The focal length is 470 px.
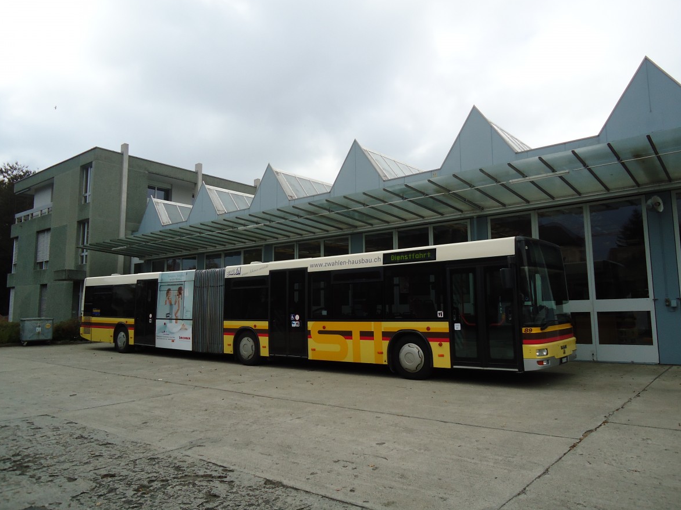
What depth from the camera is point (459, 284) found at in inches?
389

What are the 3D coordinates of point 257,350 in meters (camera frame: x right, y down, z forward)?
(-2.38, 2.74, 13.61)

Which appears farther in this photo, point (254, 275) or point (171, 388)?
point (254, 275)

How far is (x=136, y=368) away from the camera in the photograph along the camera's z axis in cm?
1343

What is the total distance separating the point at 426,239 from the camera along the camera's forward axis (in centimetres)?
1576

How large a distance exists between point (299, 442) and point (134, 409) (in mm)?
3621

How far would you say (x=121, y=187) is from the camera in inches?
1161

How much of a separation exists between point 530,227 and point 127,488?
40.4ft

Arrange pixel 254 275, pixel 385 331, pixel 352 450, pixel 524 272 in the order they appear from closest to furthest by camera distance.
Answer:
pixel 352 450 → pixel 524 272 → pixel 385 331 → pixel 254 275

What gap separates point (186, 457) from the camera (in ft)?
17.4

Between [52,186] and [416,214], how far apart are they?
95.3ft

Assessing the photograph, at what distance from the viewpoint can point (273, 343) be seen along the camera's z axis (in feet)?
43.1

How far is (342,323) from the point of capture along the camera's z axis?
1161 centimetres

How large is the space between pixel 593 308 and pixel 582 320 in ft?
1.38

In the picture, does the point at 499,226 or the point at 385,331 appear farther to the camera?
the point at 499,226

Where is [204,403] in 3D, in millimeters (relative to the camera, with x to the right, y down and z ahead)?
(-2381, 2612, 8358)

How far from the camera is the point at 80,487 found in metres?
4.48

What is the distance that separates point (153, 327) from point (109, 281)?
133 inches

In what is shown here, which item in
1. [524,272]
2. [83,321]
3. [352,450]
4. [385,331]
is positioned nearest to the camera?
[352,450]

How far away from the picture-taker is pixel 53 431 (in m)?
6.46

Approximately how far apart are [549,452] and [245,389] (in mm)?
6278

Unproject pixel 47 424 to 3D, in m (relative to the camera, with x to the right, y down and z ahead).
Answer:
(-4.23, 2.45, 6.89)

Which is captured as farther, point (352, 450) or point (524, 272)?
point (524, 272)
